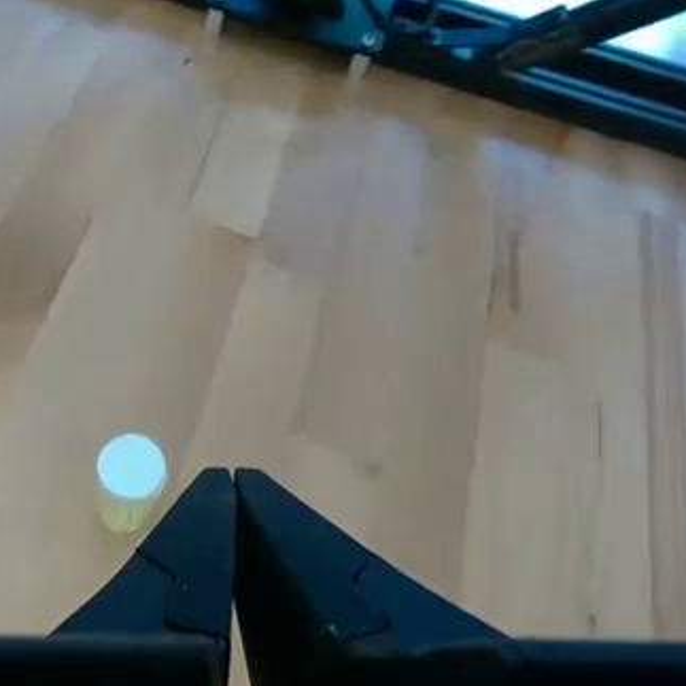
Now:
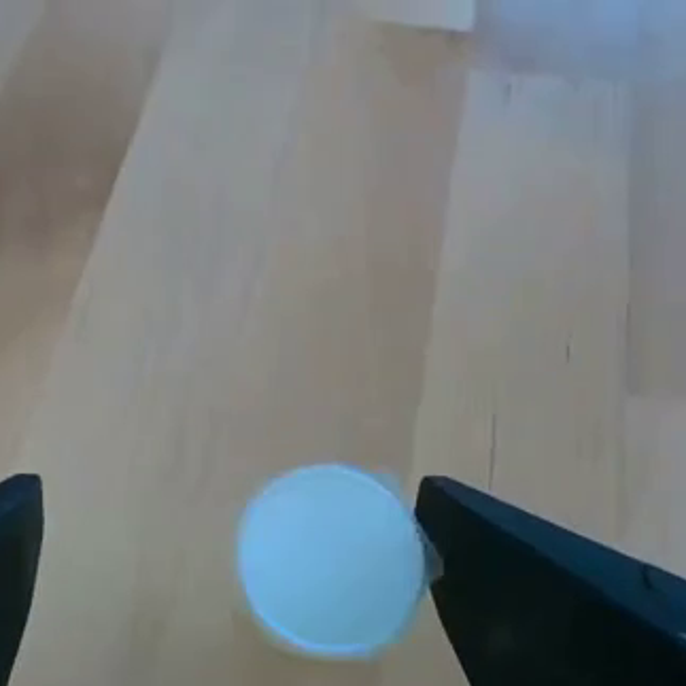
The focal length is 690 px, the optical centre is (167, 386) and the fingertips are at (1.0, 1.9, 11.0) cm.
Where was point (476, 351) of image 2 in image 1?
[228, 403]
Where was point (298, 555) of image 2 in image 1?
[119, 459]
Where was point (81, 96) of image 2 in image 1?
[44, 238]
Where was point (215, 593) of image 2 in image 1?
[83, 494]
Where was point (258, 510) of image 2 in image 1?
[104, 453]
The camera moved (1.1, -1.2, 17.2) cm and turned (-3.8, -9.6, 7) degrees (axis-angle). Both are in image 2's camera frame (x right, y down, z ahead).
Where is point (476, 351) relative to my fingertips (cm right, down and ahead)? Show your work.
In image 1: (228, 403)
Lens distortion: small
Corrected for the turn = (228, 403) rotated by (3.8, 9.6, -7) degrees = (346, 342)
Shift in x = 346 − 476 = -130 px
Pixels from centre = 346 − 167 = 179 px
Depth = (focal length × move right − pixels from centre × move ahead) ÷ shift = (690 × 1.1 − 179 × 17.2) ÷ (-130) = (759 − 3078.8) ÷ (-130) = -2319.8 ÷ (-130) = 17.8 cm
Right of the camera = (x − centre x) × depth ÷ focal length = (476 − 167) × 17.8 ÷ 690 = 8.0 cm
Down from the camera = (y − centre y) × depth ÷ focal length = (351 − 386) × 17.8 ÷ 690 = -0.9 cm
From the fingertips = (right, down, depth) − fingertips = (8.0, -0.9, 17.8) − (1.0, 1.9, 11.0) = (7.0, -2.8, 6.8) cm
Between the fingers? no
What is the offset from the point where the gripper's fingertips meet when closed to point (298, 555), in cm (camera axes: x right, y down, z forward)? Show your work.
In image 1: (119, 459)
Lens distortion: small
Corrected for the turn = (119, 459) rotated by (3.8, 9.6, -7) degrees = (241, 411)
Shift in y = 411 − 555 = -144 px
Pixels from centre = 411 − 386 = 25 px
Depth = (focal length × move down − pixels from centre × move ahead) ÷ shift = (690 × (-1.2) − 25 × 17.2) ÷ (-144) = (-828 − 430) ÷ (-144) = -1258 ÷ (-144) = 8.7 cm
Right of the camera = (x − centre x) × depth ÷ focal length = (298 − 167) × 8.7 ÷ 690 = 1.7 cm
Down from the camera = (y − centre y) × depth ÷ focal length = (555 − 386) × 8.7 ÷ 690 = 2.1 cm
From the fingertips = (right, down, depth) − fingertips = (1.7, 2.1, 8.7) − (1.0, 1.9, 11.0) = (0.7, 0.2, -2.3) cm
Between the fingers? yes
